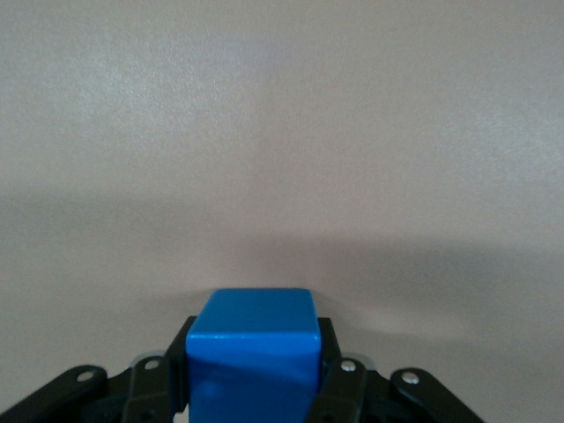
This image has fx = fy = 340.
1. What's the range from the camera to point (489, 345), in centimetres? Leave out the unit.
16.7
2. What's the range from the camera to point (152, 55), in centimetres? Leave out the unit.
15.7
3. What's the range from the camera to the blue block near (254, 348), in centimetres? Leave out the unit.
12.2
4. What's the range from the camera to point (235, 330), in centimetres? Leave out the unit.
12.6
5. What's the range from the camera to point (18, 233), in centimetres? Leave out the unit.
16.9
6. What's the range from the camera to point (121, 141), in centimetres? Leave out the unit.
16.2
